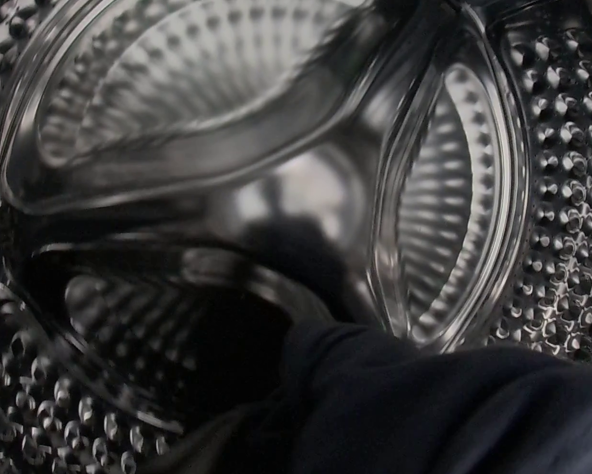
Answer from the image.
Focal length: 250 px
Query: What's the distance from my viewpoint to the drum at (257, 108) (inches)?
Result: ~6.0 inches
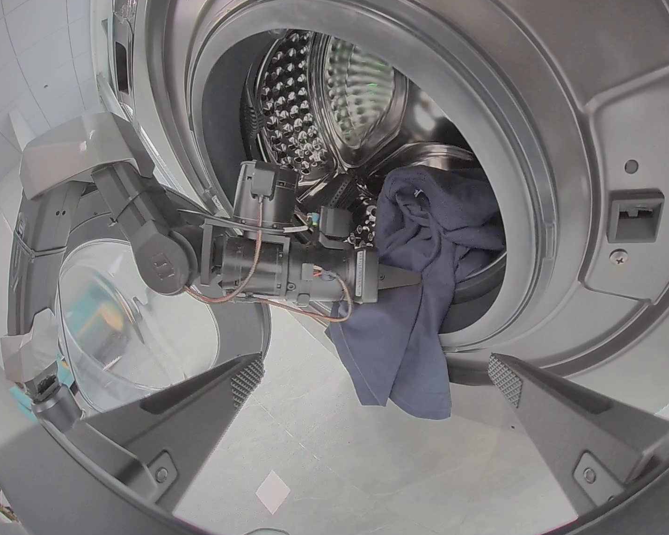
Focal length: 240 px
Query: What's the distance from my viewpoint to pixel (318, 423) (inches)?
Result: ~22.8 inches
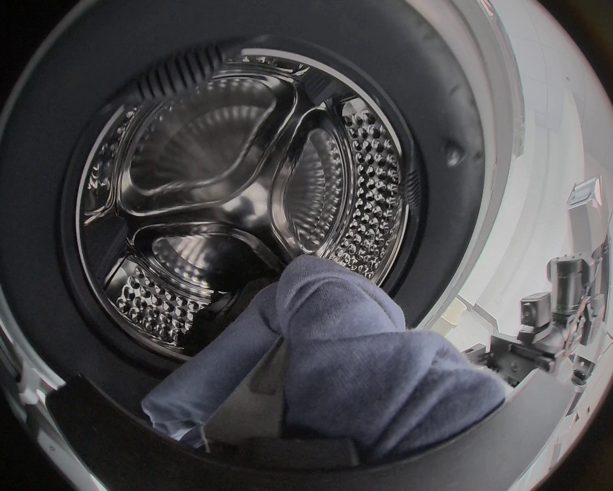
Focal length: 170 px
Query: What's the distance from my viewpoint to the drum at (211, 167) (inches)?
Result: ~9.4 inches
